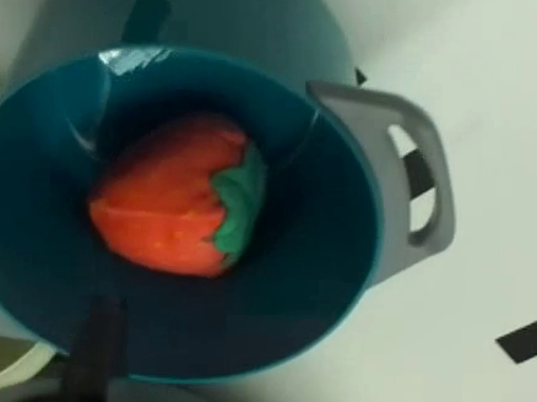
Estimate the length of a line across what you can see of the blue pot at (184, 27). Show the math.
Actual span ≈ 13.0 cm
Edge pixels: (16, 336), (341, 35)
Span in the image = √((341 − 16)² + (336 − 35)²) = 443 px
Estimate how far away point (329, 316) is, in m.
0.26
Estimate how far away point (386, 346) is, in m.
0.38
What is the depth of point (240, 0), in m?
0.24
